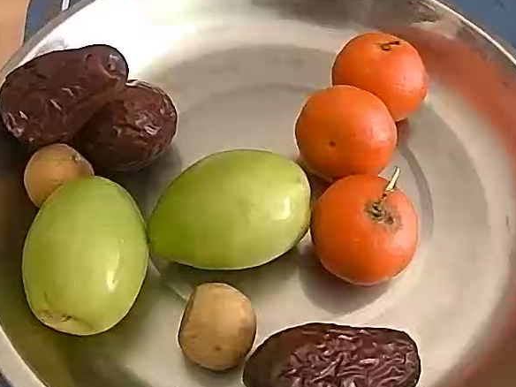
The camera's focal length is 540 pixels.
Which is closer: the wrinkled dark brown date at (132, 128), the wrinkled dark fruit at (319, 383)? wrinkled dark fruit
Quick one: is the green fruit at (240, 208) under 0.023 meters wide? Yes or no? no
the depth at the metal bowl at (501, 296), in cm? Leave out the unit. 16.7
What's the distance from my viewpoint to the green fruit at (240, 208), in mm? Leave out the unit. 155
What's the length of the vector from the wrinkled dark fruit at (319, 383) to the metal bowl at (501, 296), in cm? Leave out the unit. 8.6
